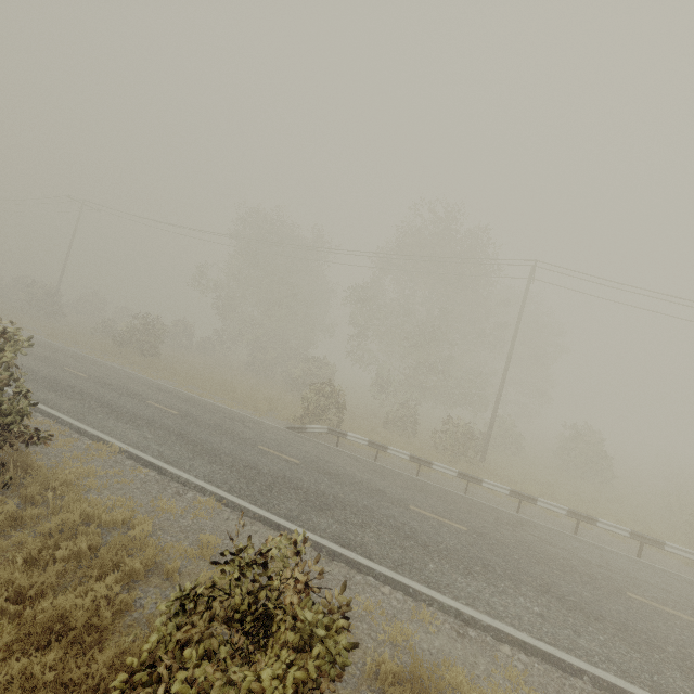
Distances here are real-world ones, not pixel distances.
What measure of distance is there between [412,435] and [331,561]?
1498cm

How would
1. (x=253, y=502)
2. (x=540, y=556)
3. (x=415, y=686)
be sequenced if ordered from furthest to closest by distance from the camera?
(x=540, y=556)
(x=253, y=502)
(x=415, y=686)

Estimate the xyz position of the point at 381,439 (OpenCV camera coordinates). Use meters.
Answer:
(1.92, 5.21, 19.48)

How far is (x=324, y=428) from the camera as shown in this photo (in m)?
16.5

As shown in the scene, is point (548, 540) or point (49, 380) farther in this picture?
point (49, 380)

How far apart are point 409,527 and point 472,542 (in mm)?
1824

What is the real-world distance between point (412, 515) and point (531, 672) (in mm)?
4624

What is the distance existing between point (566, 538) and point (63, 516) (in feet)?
47.0

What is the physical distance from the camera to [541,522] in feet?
44.3

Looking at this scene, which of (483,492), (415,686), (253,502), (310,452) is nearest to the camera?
(415,686)

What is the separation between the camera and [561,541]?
1152 cm

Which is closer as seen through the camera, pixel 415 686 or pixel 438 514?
pixel 415 686

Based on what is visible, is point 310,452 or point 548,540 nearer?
point 548,540

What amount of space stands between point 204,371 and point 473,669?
25.4 metres

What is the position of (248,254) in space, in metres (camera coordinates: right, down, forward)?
(-8.81, -8.32, 31.16)

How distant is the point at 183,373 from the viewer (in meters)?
24.2

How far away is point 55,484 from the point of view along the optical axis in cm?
751

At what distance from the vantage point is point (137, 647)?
4734mm

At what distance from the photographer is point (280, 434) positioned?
15445mm

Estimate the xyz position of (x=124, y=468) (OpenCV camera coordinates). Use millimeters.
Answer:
(-6056, 3315, 9430)

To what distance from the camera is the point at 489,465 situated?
19.6 metres
